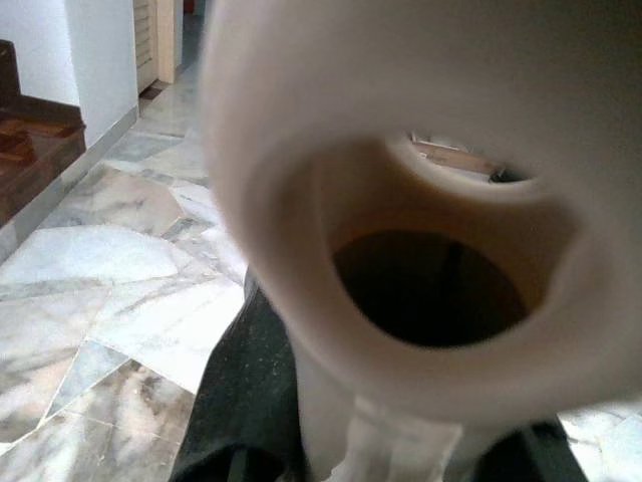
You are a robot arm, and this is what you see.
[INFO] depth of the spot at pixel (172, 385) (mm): 907
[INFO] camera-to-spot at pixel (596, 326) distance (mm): 46
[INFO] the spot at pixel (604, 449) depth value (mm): 1000
